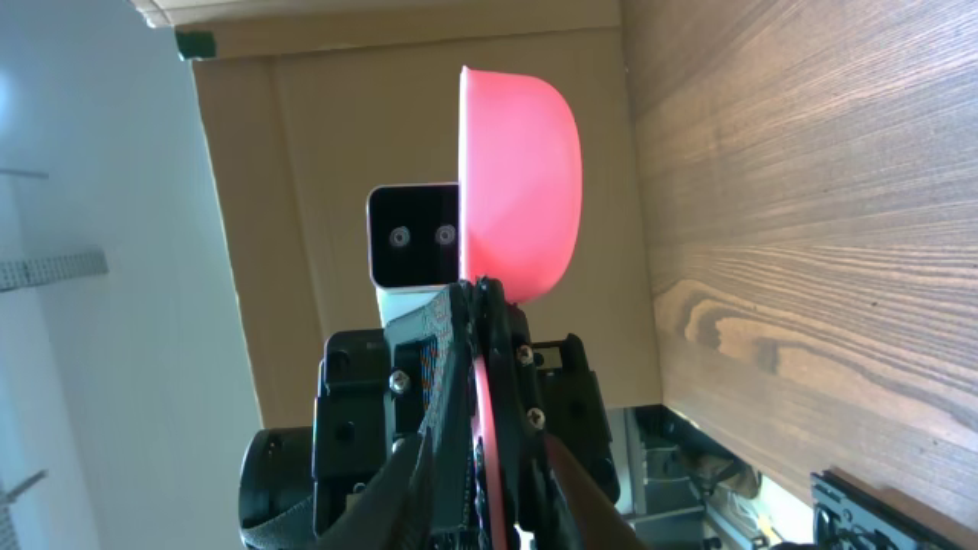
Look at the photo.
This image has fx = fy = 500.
Prompt: The length of the pink scoop is what? Use millimetres.
Response: 63 millimetres or so.

Prompt: So how far away from us is the pink scoop in this picture? Use millimetres.
Response: I'd estimate 129 millimetres.

